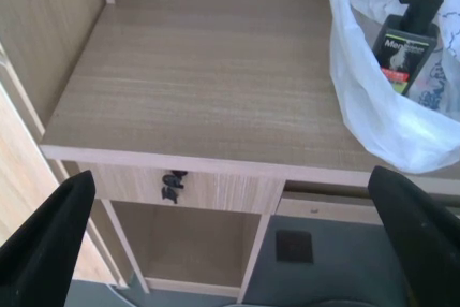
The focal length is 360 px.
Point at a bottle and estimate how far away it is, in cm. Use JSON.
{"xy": [405, 43], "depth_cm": 42.8}
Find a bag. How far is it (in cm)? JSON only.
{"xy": [413, 130], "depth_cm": 37.0}
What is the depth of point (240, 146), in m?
0.45
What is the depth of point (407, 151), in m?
0.39
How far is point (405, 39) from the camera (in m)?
0.42
